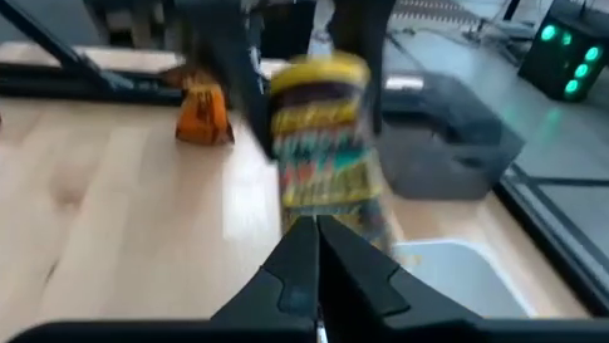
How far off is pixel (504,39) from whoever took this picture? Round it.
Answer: Maybe 4.3m.
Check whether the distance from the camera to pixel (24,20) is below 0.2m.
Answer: No
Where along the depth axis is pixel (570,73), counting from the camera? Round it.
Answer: It's 3.3m away.
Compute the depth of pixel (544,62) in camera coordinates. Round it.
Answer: That's 3.5m.
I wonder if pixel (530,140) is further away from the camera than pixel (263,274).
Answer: Yes
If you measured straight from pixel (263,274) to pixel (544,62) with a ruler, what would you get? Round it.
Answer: approx 4.1m
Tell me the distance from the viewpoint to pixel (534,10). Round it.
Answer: About 4.5m.
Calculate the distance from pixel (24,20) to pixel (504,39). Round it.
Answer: The distance is about 4.6m.
